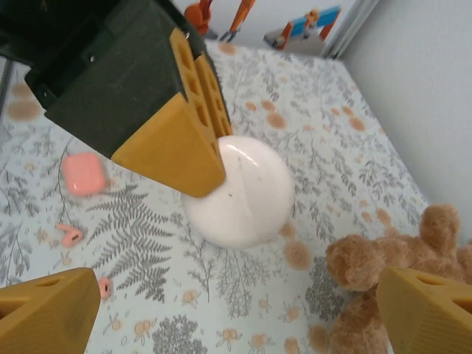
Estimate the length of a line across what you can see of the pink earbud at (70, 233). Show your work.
Actual size ~ 2.5 cm
Edges: (68, 225), (74, 245)
Size in the image = sqrt((74 - 68)**2 + (245 - 225)**2) = 21 px
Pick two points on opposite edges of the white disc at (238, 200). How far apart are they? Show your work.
Actual size ~ 4.7 cm
Edges: (211, 242), (272, 150)
Size in the image = sqrt((272 - 211)**2 + (242 - 150)**2) = 110 px
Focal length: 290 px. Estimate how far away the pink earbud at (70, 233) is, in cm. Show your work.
Depth = focal length * actual size / size in the image = 290 * 2.5 / 21 = 34.5 cm
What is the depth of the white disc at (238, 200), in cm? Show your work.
Depth = focal length * actual size / size in the image = 290 * 4.7 / 110 = 12.4 cm
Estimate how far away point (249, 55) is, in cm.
65.3
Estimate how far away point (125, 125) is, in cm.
10.1
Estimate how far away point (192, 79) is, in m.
0.115
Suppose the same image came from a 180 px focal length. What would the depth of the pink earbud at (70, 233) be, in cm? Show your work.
Depth = focal length * actual size / size in the image = 180 * 2.5 / 21 = 21.4 cm
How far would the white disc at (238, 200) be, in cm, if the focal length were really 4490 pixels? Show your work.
Depth = focal length * actual size / size in the image = 4490 * 4.7 / 110 = 191.8 cm
